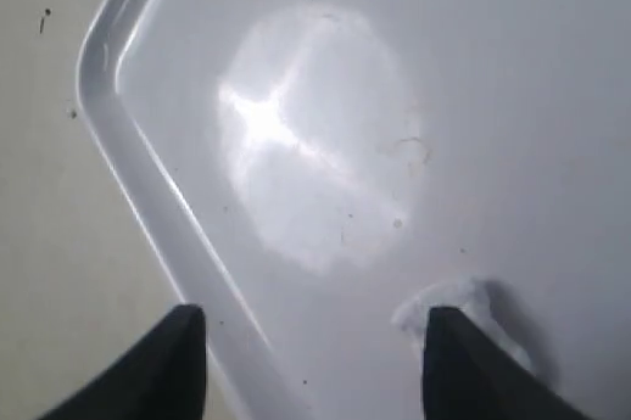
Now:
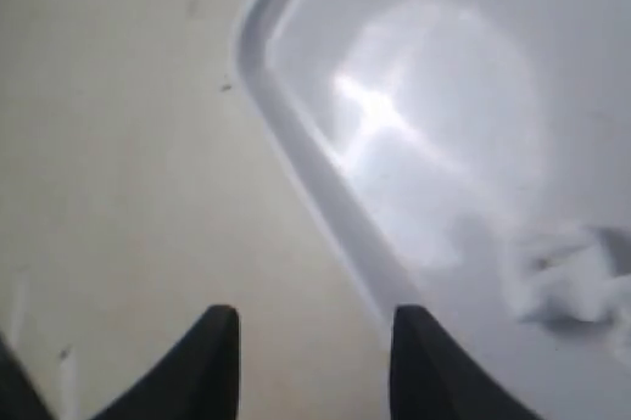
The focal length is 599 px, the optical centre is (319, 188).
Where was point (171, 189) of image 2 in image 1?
[23, 224]
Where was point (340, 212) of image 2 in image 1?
[189, 250]
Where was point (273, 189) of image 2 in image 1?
[125, 224]
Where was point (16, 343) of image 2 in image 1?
out of view
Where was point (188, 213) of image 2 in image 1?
[41, 251]
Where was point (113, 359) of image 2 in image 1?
out of view
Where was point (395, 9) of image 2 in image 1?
[234, 34]
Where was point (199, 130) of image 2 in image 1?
[49, 160]
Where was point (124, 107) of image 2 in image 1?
out of view
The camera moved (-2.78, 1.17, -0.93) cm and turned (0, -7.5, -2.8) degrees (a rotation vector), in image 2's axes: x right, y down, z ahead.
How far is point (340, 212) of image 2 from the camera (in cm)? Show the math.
Match in image 1: (189, 250)
Lens distortion: small
With the camera's turn undone = (189, 250) rotated by (0, 7.5, 2.8) degrees = (266, 244)
Disparity in x = 266 - 340 = -74 px
Pixels from centre = 266 - 319 = -53 px
Depth = (focal length × move right - pixels from centre × move ahead) / disparity = (599 × (-2.78) - (-53) × (-0.93)) / (-74) = (-1665.22 - 49.29) / (-74) = -1714.51 / (-74) = 23.2 cm
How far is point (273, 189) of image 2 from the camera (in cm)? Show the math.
Match in image 1: (125, 224)
Lens distortion: small
With the camera's turn undone = (125, 224) rotated by (0, 7.5, 2.8) degrees = (207, 215)
Disparity in x = 207 - 273 = -66 px
Pixels from centre = 207 - 319 = -112 px
Depth = (focal length × move right - pixels from centre × move ahead) / disparity = (599 × (-2.78) - (-112) × (-0.93)) / (-66) = (-1665.22 - 104.16) / (-66) = -1769.38 / (-66) = 26.8 cm
